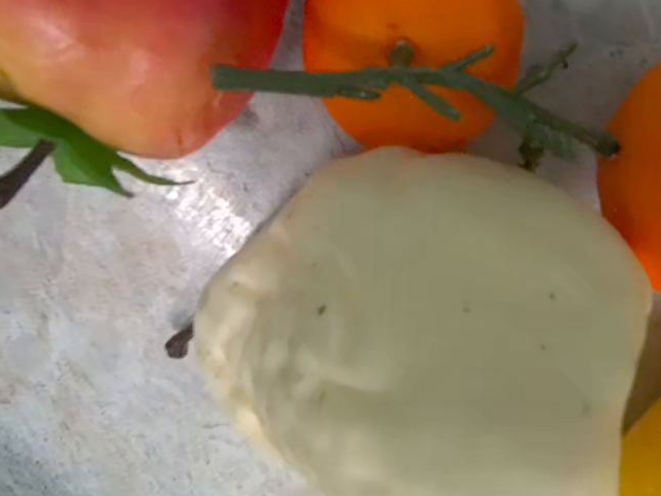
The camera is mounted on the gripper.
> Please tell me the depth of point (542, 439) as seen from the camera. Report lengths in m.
Roughly 0.099 metres.
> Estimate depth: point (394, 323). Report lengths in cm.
I'd say 10.3 centimetres.
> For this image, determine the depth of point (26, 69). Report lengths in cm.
11.2 centimetres.
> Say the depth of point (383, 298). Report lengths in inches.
Its depth is about 4.1 inches.
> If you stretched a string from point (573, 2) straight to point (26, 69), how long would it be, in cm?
I get 10.3 centimetres.
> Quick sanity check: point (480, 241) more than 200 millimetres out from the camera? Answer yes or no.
No.
